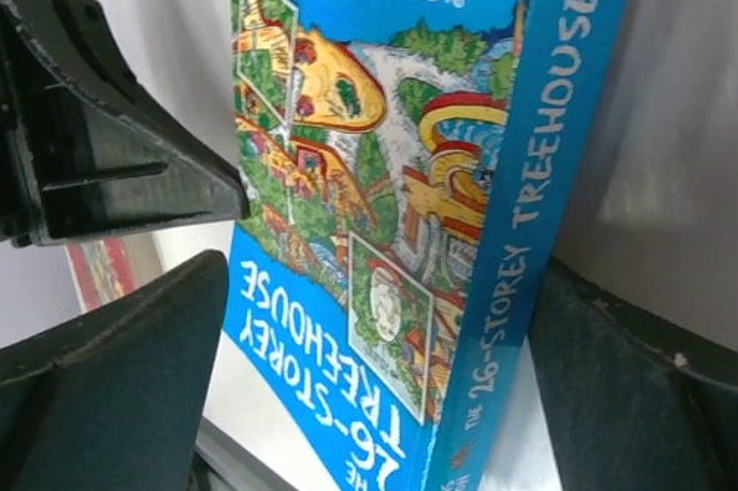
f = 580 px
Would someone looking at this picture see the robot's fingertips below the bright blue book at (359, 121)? yes
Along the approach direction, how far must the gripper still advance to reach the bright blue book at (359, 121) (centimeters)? 2.5
